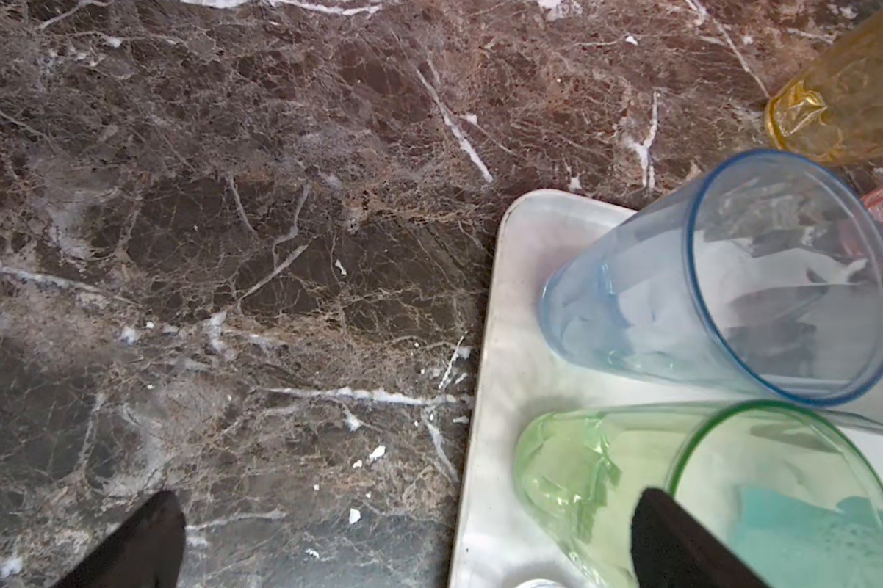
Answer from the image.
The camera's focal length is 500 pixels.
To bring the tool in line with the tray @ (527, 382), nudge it right.
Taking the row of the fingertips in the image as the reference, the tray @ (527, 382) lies above it.
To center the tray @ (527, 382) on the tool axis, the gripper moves 2.8 inches right and 4.3 inches down.
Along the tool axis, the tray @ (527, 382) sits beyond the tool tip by 6.1 inches.
